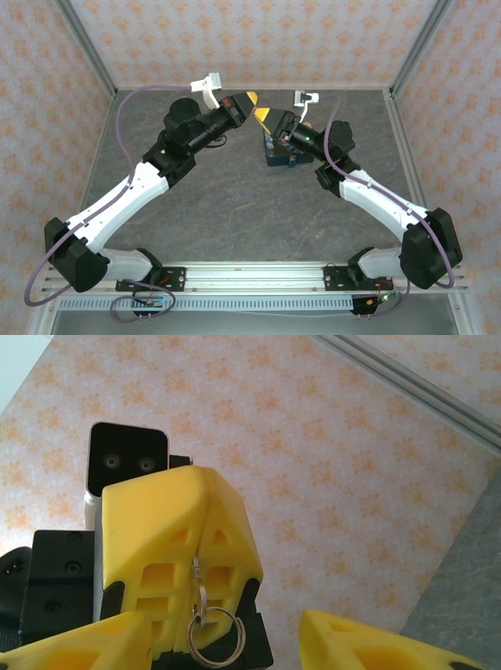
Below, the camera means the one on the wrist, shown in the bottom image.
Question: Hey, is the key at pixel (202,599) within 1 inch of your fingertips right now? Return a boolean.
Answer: true

